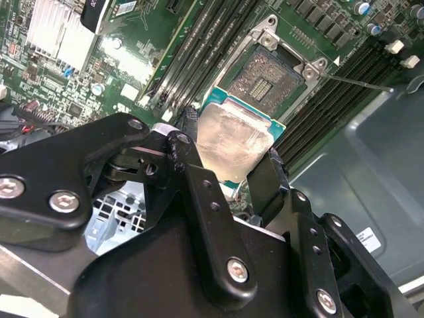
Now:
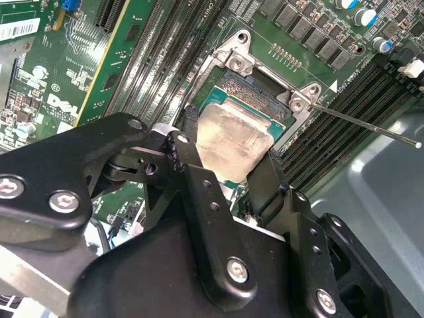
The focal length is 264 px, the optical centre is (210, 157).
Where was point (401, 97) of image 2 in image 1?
[387, 70]
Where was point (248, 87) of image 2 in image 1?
[273, 59]
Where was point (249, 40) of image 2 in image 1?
[276, 23]
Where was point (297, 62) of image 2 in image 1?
[310, 41]
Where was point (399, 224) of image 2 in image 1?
[382, 161]
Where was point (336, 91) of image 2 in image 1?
[338, 64]
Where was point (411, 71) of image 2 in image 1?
[393, 48]
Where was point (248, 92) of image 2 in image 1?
[273, 63]
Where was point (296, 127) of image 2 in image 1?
[307, 93]
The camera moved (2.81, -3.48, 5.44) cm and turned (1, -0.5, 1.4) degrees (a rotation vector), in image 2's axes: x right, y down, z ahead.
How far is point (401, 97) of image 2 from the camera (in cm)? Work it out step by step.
Same point in image 1: (387, 70)
Lens distortion: small
With the camera's turn undone = (387, 70) rotated by (-1, 0.5, -1.4) degrees = (387, 70)
Shift in y = 70 - 97 = -27 px
Pixels from centre = 70 - 157 = -87 px
Depth = (focal length * move down - pixels from centre * move ahead) / shift = (264 * (-3.48) - (-87) * 5.44) / (-27) = (-918.72 - (-473.28)) / (-27) = -445.44 / (-27) = 16.5 cm
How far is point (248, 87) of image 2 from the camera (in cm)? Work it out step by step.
Same point in image 1: (273, 59)
Lens distortion: small
With the camera's turn undone = (273, 59) rotated by (-1, 0.5, -1.4) degrees = (273, 62)
Shift in x = 273 - 248 = 25 px
Pixels from centre = 273 - 210 = 63 px
Depth = (focal length * move right - pixels from centre * move ahead) / shift = (264 * 2.81 - 63 * 5.44) / 25 = (741.84 - 342.72) / 25 = 399.12 / 25 = 16.0 cm
